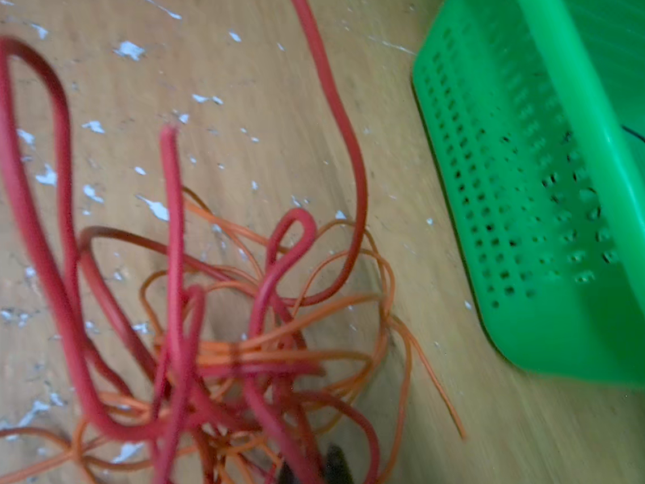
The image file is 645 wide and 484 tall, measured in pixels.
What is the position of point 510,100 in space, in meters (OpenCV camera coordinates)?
(0.080, -0.056, 0.165)

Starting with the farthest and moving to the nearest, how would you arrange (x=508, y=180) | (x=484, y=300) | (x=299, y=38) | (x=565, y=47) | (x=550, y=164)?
(x=299, y=38), (x=484, y=300), (x=508, y=180), (x=550, y=164), (x=565, y=47)

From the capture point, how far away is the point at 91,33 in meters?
0.161

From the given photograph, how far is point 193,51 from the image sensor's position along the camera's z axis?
0.597ft

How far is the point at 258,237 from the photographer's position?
6.46 inches

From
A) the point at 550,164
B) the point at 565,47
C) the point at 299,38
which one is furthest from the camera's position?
the point at 299,38

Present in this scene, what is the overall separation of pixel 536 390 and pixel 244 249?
0.171m

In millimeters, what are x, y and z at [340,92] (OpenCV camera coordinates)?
(10, -79, 219)

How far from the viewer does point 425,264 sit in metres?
0.203

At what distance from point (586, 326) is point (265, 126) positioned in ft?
0.511

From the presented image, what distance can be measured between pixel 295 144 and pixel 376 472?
0.462 feet

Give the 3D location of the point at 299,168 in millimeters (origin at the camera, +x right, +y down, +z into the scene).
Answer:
(-11, -33, 187)

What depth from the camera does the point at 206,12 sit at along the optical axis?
0.635 ft

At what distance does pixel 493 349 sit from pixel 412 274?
2.32 inches

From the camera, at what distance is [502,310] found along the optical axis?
0.601 ft

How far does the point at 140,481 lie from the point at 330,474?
0.073 m

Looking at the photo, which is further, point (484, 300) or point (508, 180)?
point (484, 300)

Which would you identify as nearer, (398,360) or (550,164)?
(550,164)

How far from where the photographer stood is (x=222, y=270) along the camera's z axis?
152 millimetres

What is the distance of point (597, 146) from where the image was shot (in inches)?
4.70

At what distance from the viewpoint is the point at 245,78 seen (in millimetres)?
191

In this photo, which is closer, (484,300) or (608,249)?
(608,249)

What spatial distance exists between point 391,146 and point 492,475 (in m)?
0.164
